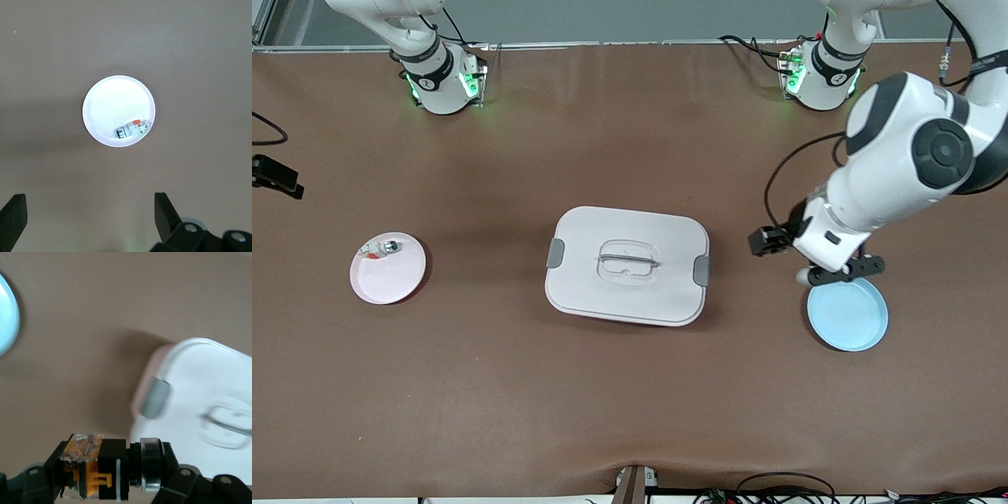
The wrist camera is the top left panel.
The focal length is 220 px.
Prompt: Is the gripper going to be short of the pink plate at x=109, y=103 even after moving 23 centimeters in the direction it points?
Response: Yes.

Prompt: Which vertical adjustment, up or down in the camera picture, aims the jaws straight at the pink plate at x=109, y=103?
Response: Up.

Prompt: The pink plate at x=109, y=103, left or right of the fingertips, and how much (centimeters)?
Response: 2.6 centimeters right.

